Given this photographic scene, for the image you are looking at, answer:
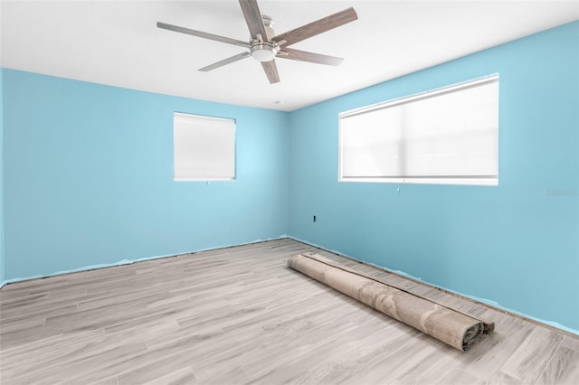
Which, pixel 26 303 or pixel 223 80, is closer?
pixel 26 303

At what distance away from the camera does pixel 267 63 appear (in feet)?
7.78

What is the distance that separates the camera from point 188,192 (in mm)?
4453

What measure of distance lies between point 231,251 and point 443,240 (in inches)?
125

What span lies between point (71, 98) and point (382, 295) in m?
4.47

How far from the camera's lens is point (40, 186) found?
3.38m

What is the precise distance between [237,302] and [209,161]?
274cm

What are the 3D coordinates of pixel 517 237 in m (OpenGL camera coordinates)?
(2.13, -0.42, -2.50)

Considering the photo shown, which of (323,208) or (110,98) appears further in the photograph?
(323,208)

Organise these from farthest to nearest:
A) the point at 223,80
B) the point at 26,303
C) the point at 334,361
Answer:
the point at 223,80 > the point at 26,303 > the point at 334,361

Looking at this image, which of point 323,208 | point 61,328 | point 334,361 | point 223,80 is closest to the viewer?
point 334,361

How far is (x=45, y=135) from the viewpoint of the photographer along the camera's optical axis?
3391mm

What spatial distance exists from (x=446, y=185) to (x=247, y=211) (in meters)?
3.32

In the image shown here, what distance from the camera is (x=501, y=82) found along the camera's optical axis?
2598mm

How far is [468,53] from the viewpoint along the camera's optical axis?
2.79 m

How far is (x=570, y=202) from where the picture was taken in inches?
87.0

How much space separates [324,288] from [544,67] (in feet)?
9.70

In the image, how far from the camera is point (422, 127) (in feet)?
11.0

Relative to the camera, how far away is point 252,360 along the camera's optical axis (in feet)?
6.15

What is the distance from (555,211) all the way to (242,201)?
4166 millimetres

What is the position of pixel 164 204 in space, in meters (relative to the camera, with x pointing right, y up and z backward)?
(-1.99, -0.19, -4.24)

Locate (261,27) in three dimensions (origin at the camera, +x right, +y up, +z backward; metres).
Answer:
(-0.20, 1.16, -1.88)

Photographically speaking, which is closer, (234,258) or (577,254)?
(577,254)
